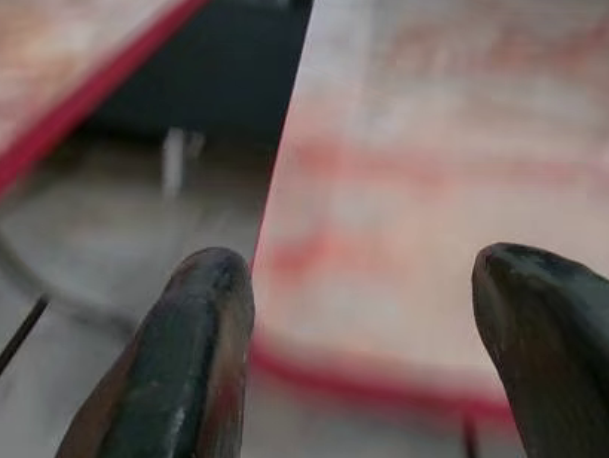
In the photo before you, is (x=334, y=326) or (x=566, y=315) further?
(x=334, y=326)

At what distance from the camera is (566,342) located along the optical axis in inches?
2.80

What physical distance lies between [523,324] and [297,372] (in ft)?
0.249

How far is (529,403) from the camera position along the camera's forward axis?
0.083 meters

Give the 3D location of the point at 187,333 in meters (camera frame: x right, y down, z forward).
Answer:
(-0.013, 0.012, 0.069)

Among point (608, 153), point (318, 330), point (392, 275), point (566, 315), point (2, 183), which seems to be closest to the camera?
point (566, 315)

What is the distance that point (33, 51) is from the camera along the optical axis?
0.962 feet

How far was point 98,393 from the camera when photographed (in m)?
0.065

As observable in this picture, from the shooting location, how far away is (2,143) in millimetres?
222

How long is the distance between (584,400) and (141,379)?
0.048 m

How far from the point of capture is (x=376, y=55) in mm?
371

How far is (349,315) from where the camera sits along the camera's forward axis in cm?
16.2

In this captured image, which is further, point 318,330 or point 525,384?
point 318,330

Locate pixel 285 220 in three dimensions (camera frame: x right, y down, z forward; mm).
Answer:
(-6, -2, 196)

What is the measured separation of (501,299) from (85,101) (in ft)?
0.810

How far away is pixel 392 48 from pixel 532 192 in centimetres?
18.7

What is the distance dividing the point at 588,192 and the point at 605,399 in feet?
0.654

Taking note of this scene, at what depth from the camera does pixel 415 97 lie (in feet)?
1.032

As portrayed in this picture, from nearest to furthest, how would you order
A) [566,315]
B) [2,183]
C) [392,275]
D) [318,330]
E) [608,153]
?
[566,315]
[318,330]
[392,275]
[2,183]
[608,153]

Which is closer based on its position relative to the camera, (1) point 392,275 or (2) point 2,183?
(1) point 392,275

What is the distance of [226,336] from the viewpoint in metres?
0.074

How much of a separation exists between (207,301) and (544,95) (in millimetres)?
320

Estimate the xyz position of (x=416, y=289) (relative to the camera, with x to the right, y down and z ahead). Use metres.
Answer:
(0.032, 0.018, 0.175)
